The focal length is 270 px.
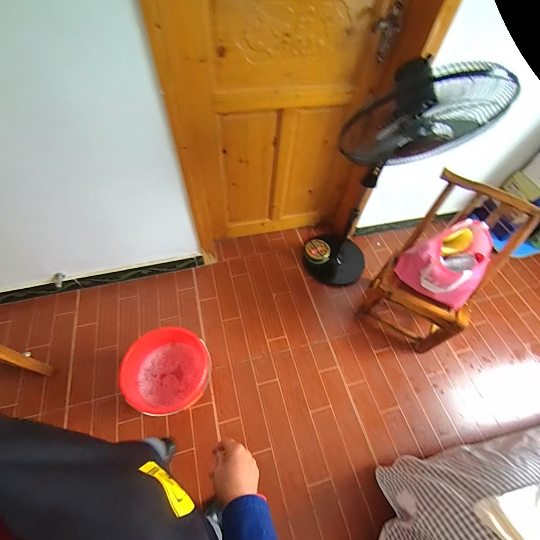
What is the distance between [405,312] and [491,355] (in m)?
0.439

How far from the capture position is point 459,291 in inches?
41.41

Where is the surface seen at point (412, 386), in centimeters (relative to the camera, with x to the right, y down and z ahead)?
(66.1, 54.0, 125.4)

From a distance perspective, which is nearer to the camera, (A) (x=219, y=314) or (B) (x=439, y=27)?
(B) (x=439, y=27)

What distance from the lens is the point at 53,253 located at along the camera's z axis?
127.6cm

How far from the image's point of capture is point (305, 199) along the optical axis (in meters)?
1.597

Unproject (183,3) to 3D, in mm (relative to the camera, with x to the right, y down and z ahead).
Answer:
(-236, -727, 769)

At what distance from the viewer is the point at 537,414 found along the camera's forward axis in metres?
1.381

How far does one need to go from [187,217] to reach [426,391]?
137.2 centimetres

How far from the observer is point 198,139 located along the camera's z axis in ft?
3.427

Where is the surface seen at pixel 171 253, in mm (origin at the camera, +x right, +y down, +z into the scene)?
(-522, -82, 1453)

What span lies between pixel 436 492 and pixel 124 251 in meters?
1.526

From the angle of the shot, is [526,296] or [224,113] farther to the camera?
[526,296]

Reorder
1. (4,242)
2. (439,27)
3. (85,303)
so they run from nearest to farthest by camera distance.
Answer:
(439,27)
(4,242)
(85,303)

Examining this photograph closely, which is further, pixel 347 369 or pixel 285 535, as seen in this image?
pixel 347 369

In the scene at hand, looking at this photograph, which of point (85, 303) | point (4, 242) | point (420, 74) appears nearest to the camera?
point (420, 74)

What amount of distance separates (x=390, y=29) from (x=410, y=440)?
1.569 m

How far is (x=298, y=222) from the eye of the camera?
171.5cm

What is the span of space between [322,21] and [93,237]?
1.222 m

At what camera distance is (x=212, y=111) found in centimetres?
101.4

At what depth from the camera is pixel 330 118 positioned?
4.019 feet

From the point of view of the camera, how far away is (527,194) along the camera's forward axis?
1574 mm

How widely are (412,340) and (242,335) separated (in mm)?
849
